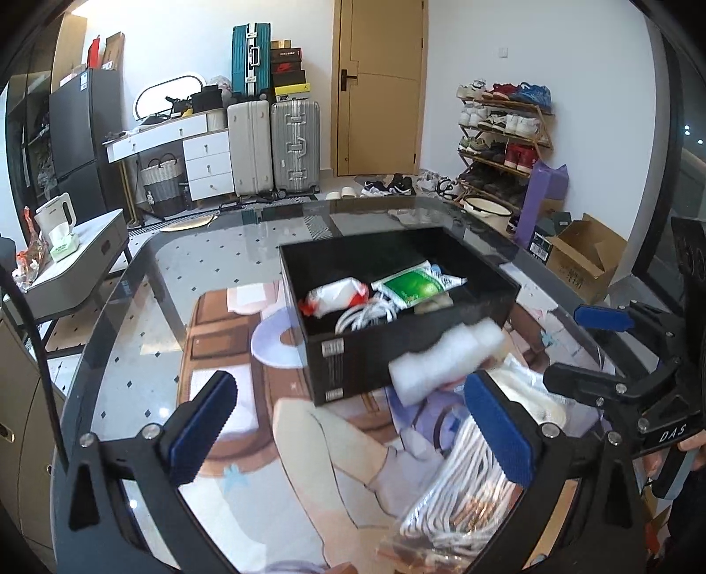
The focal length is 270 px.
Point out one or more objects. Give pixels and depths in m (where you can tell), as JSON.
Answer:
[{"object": "white cable", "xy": [366, 316]}, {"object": "green pack", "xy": [411, 287], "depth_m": 0.247}, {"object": "black box", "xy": [357, 362], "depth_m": 0.168}, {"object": "glass table", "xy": [146, 283]}, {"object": "red-and-white pack", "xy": [336, 296], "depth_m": 0.225}, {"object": "white foam wad", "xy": [446, 362], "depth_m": 0.170}]

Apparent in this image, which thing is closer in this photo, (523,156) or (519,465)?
(519,465)

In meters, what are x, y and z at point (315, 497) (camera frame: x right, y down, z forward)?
(-0.023, 0.127, 0.133)

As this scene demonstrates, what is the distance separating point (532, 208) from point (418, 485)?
1.557 metres

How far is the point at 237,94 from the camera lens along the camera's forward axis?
4.506 ft

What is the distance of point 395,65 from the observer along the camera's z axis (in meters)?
1.846

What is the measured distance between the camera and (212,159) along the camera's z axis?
5.176 ft

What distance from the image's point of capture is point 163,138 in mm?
1321

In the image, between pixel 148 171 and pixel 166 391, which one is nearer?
pixel 166 391

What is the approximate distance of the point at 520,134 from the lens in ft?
3.667

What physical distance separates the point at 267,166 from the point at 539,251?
72.79 inches

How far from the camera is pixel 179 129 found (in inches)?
52.45

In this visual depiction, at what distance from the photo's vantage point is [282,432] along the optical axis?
17.0 cm

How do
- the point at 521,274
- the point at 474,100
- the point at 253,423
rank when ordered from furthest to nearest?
the point at 474,100 → the point at 521,274 → the point at 253,423

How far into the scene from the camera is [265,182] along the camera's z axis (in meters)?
1.813

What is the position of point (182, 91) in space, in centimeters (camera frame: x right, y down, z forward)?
(-134.0, -160.4, 137.3)

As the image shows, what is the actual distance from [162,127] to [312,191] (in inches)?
50.51

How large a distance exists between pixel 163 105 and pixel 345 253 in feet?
7.655
